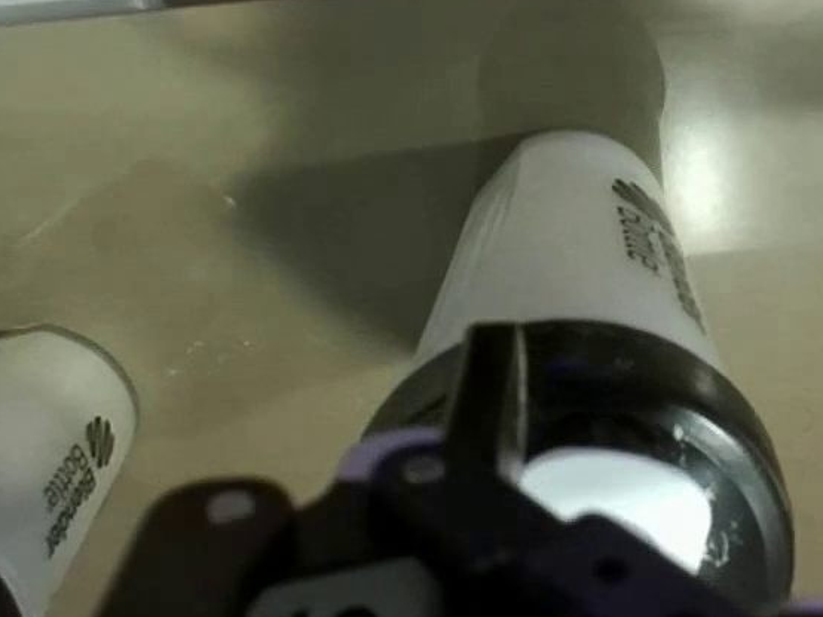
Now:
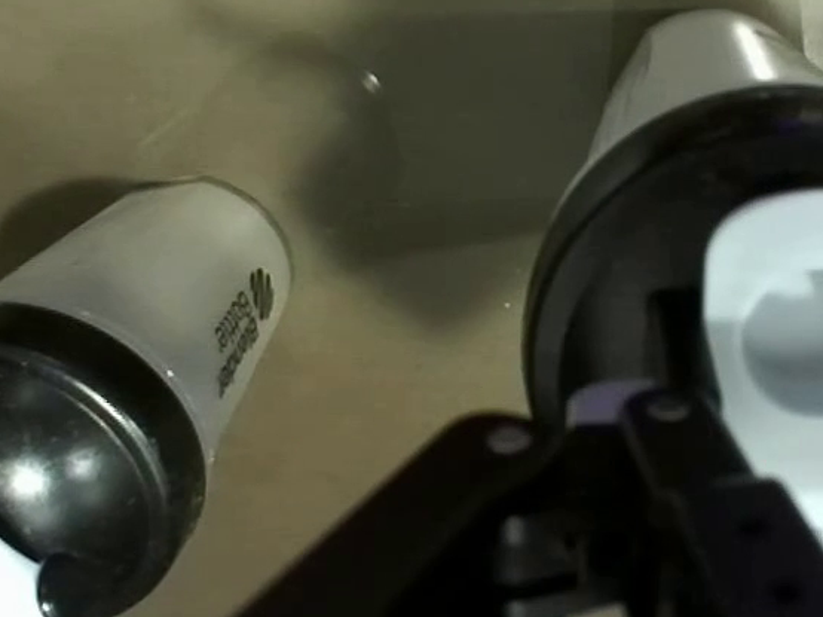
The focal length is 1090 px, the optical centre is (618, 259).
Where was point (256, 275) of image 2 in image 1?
[93, 425]
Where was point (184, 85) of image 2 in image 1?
[21, 239]
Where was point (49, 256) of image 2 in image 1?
out of view
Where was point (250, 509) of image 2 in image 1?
out of view
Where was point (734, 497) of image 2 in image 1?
on the gripper
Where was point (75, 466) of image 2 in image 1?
out of view
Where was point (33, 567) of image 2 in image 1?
out of view
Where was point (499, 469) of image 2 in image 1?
on the gripper
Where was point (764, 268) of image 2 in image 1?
hidden
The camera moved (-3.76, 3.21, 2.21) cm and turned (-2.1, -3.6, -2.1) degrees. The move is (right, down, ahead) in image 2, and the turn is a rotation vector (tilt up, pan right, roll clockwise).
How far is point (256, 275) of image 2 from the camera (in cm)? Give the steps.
In image 1: (93, 425)
Lens distortion: small
Corrected for the turn = (93, 425) rotated by (2.1, 3.6, 2.1) degrees = (172, 363)
Disparity in y = 363 - 275 = 88 px
Pixels from centre = 363 - 259 = 104 px
Depth = (focal length × move down - pixels from centre × move ahead) / disparity = (1090 × 3.21 - 104 × 2.21) / 88 = (3498.9 - 229.84) / 88 = 3269.06 / 88 = 37.1 cm
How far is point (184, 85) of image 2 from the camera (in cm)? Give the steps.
In image 1: (21, 239)
Lens distortion: small
Corrected for the turn = (21, 239) rotated by (2.1, 3.6, 2.1) degrees = (108, 180)
Disparity in y = 180 - 85 = 95 px
Pixels from centre = 180 - 259 = -79 px
Depth = (focal length × move down - pixels from centre × move ahead) / disparity = (1090 × 3.21 - (-79) × 2.21) / 95 = (3498.9 - (-174.59)) / 95 = 3673.49 / 95 = 38.7 cm
